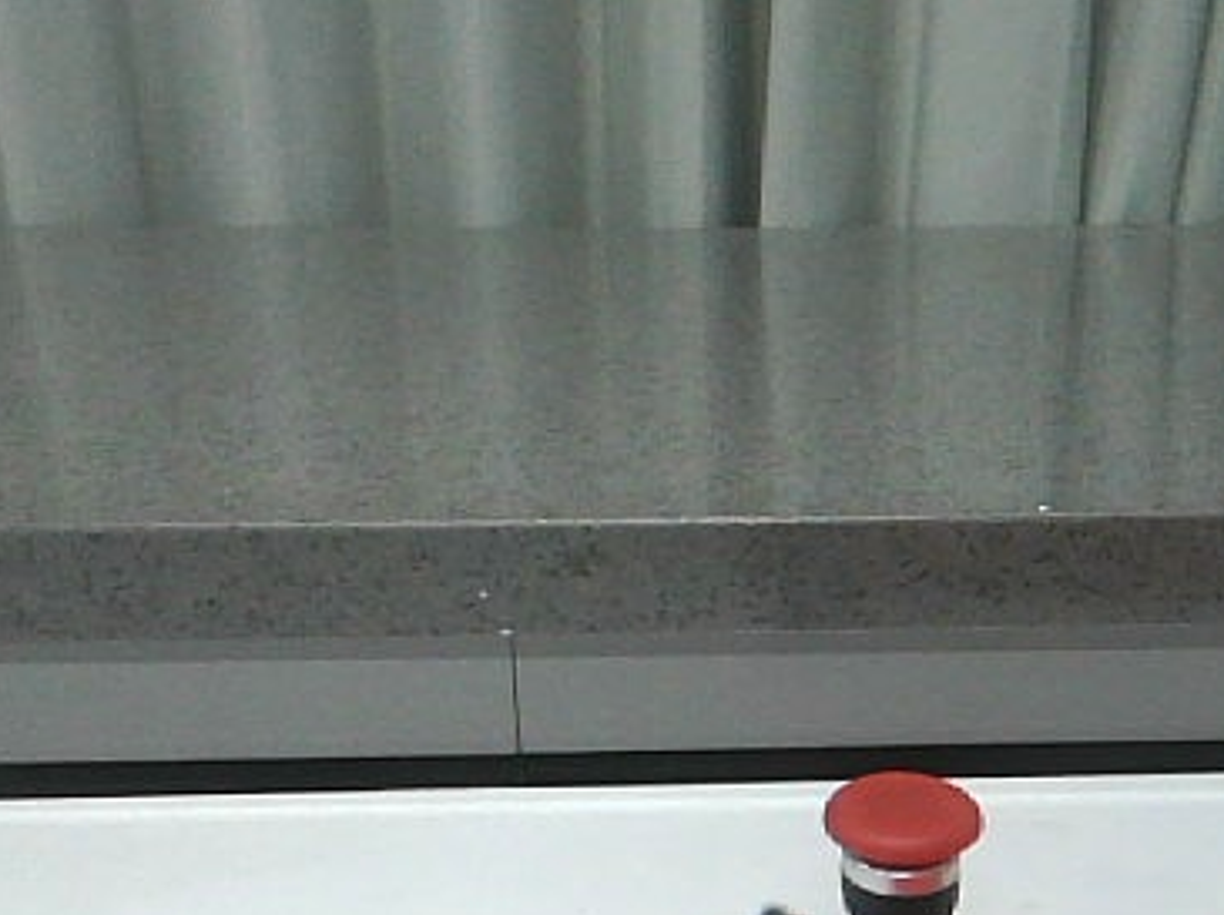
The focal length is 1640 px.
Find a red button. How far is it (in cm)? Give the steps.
Pixel: (893, 816)
Edges: (826, 819), (980, 819)
Apparent span = 980 - 826 = 154 px
Real span ≈ 3.7 cm
Distance = focal length · real span / apparent span = 1640 · 3.7 / 154 = 39.4 cm
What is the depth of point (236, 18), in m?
1.026
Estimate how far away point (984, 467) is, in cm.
59.5
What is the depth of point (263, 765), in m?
0.578
